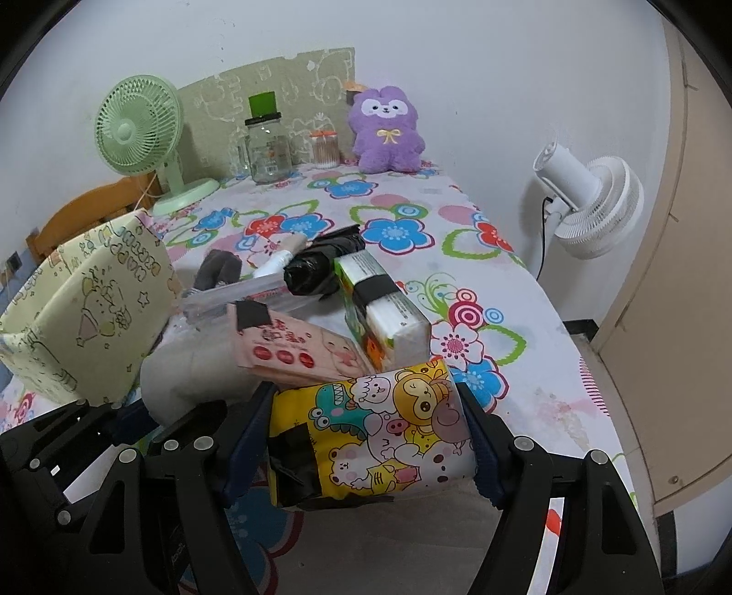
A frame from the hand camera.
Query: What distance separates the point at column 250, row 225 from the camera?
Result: 342 millimeters.
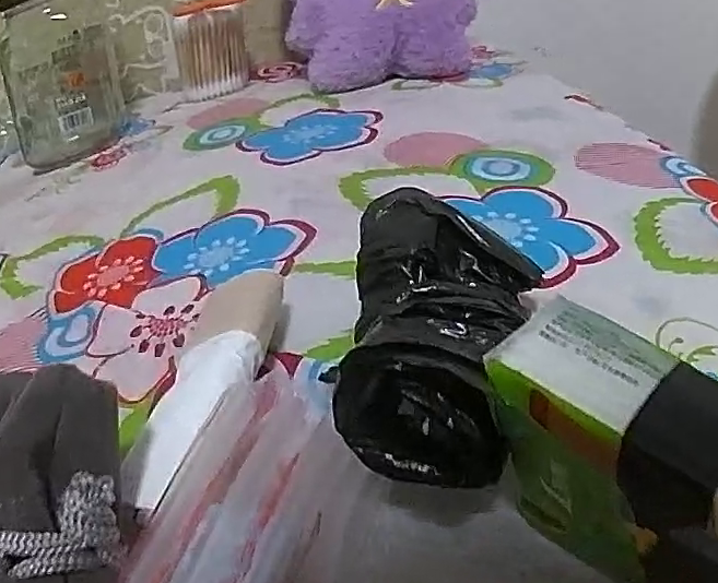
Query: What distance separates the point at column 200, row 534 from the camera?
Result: 125 millimeters.
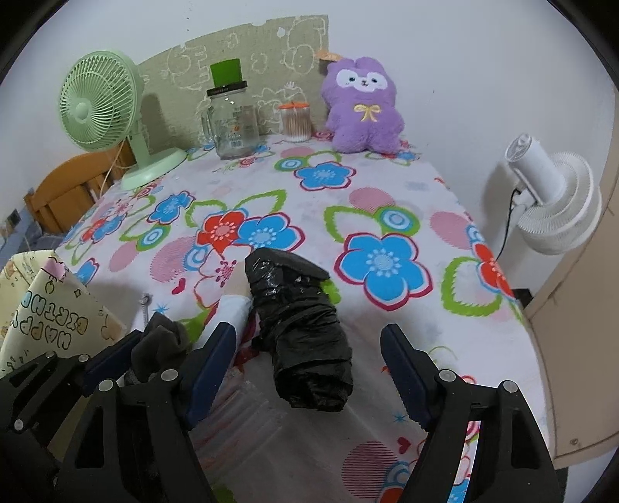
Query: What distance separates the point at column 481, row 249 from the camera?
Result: 193 millimeters.
